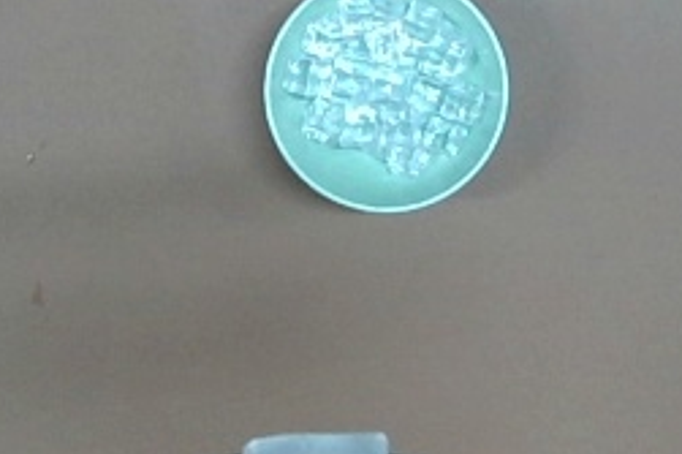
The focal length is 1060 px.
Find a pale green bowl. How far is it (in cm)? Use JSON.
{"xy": [354, 180], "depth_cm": 60.3}
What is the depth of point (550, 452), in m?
0.660
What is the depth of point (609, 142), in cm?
63.3
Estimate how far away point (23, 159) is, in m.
0.635
